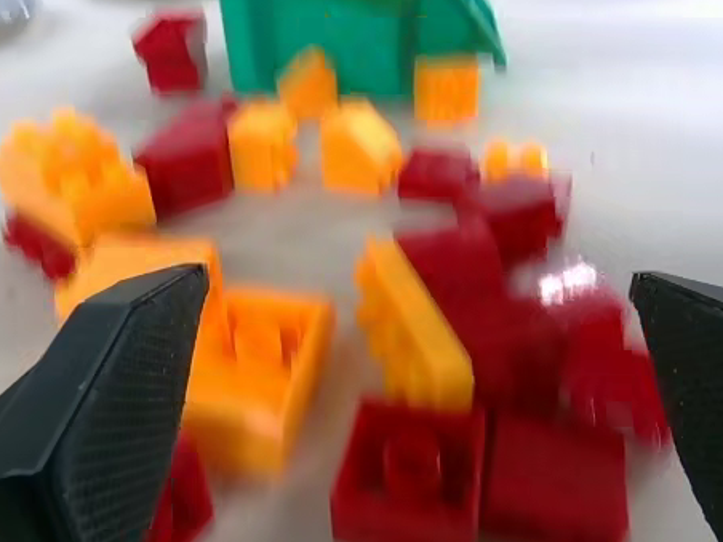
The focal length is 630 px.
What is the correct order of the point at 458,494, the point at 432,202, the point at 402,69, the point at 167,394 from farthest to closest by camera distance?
the point at 402,69, the point at 432,202, the point at 458,494, the point at 167,394

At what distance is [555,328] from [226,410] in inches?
3.46

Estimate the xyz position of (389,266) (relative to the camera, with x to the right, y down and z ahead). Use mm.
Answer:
(8, -2, 189)

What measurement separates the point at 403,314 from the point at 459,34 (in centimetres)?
23.6

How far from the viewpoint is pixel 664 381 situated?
0.302 ft

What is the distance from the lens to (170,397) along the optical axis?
3.39 inches

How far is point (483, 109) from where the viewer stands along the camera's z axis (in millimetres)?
389

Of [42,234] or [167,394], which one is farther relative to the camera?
[42,234]

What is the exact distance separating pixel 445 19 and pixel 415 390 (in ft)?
0.830

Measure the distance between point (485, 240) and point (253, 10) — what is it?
23.3 cm

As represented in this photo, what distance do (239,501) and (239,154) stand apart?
163mm

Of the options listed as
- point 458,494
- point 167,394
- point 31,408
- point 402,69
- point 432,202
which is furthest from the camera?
point 402,69

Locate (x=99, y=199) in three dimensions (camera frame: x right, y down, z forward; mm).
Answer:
(-92, -26, 224)

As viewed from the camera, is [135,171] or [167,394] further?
[135,171]

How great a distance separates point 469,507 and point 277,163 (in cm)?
19.0

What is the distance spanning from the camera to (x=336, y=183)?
29.1 cm

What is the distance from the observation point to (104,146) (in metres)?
0.235

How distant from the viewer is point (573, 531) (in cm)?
14.1

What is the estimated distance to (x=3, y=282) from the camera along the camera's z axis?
0.241 meters

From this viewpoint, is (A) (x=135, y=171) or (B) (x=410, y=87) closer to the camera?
(A) (x=135, y=171)

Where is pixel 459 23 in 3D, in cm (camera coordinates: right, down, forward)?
(5.5, -13.9, 34.7)

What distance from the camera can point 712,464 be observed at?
0.258ft

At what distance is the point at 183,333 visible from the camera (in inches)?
3.66
